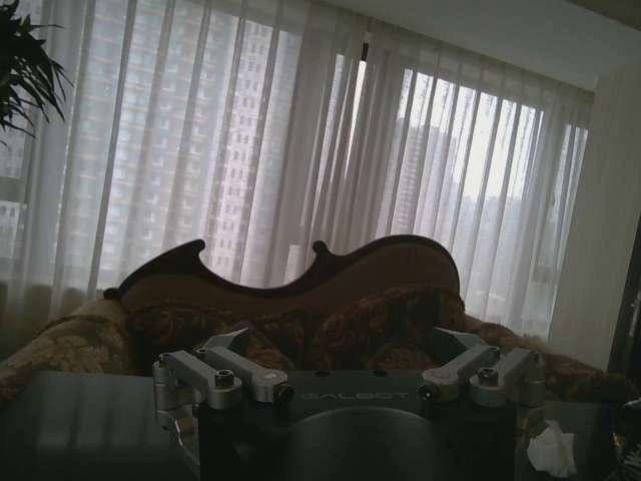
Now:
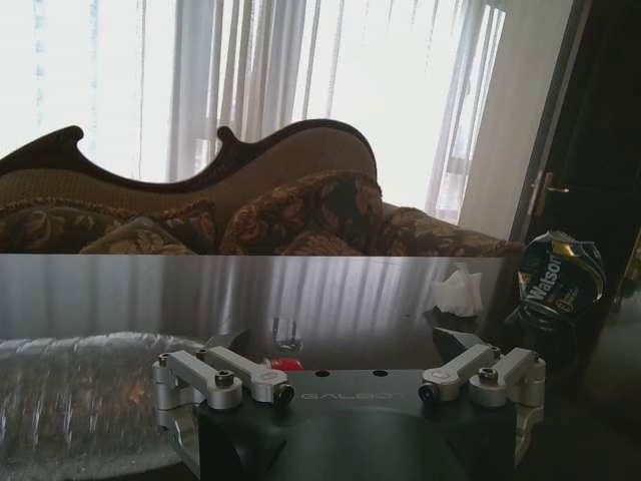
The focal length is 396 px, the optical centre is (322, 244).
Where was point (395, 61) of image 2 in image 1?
[476, 178]
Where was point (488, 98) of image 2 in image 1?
[574, 214]
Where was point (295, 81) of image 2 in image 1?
[382, 197]
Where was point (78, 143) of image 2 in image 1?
[200, 253]
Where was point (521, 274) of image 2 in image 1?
[616, 436]
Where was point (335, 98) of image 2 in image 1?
[417, 215]
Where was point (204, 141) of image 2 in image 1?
[298, 249]
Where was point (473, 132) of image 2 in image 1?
[559, 243]
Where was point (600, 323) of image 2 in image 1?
out of view
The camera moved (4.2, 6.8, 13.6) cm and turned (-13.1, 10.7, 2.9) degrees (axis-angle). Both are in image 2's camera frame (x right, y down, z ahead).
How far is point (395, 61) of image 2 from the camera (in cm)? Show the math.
Same point in image 1: (476, 178)
Lens distortion: small
Without the rotation = (476, 178) rotated by (13.1, -10.7, -2.9) degrees = (397, 80)
Shift in y = 80 − 61 = 19 px
Pixels from centre = 80 − 244 = -164 px
Depth = (focal length × move down − pixels from centre × move ahead) / shift = (396 × 6.8 − (-164) × 13.6) / 19 = (2692.8 − (-2230.4)) / 19 = 4923.2 / 19 = 259.1 cm
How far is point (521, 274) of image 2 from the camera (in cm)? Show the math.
Same point in image 1: (616, 436)
Lens distortion: small
Without the rotation = (616, 436) rotated by (13.1, -10.7, -2.9) degrees = (504, 309)
Shift in y = 309 − 274 = 35 px
Pixels from centre = 309 − 244 = 65 px
Depth = (focal length × move down − pixels from centre × move ahead) / shift = (396 × 6.8 − 65 × 13.6) / 35 = (2692.8 − 884) / 35 = 1808.8 / 35 = 51.7 cm
